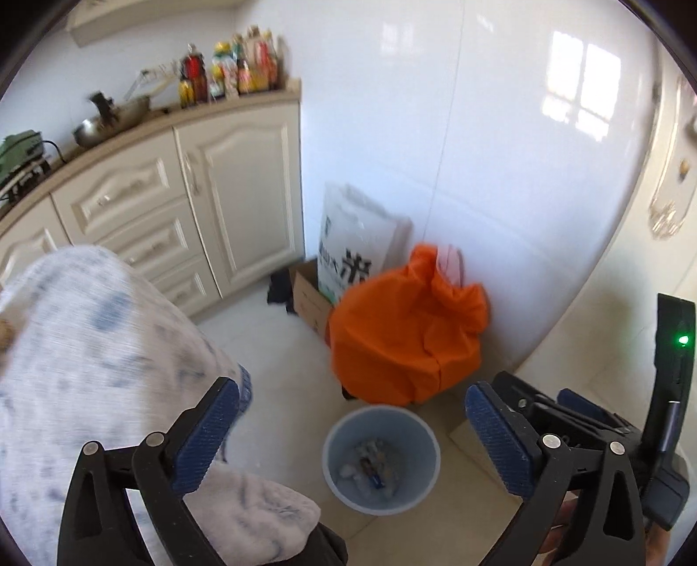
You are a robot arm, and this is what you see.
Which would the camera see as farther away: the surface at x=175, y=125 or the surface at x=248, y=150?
surface at x=248, y=150
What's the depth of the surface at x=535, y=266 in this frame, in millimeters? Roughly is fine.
463
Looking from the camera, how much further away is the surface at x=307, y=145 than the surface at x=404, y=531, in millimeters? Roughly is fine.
322
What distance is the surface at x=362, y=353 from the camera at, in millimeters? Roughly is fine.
549
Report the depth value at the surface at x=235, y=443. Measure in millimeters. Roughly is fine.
684
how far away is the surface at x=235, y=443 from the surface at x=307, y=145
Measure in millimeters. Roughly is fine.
986
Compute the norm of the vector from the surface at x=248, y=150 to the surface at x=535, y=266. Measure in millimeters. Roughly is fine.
839
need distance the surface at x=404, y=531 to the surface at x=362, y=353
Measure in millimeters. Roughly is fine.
556
